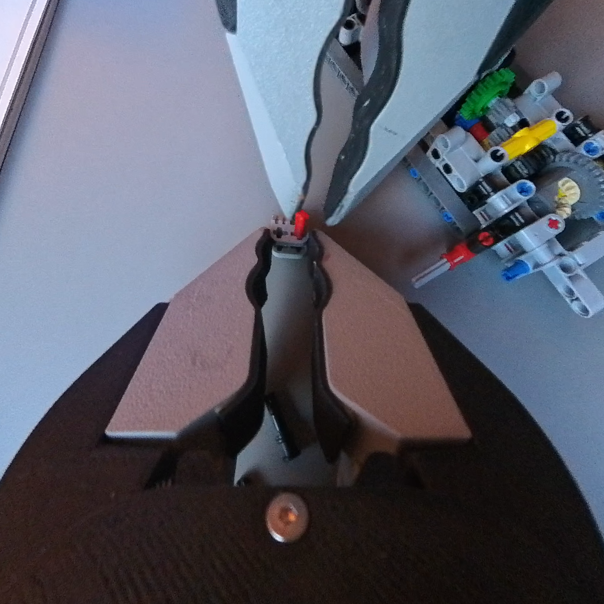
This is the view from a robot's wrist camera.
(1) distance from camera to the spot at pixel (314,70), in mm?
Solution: I'd say 83 millimeters.
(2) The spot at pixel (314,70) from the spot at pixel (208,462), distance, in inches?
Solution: About 3.5 inches.
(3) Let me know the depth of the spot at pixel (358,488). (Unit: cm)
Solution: The depth is 5.6 centimeters.
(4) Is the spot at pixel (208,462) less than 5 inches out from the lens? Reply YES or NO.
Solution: YES.
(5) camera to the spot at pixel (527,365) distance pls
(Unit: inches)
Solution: The camera is 5.8 inches from the spot at pixel (527,365).
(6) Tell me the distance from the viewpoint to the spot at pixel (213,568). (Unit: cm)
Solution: 4.8 centimeters.
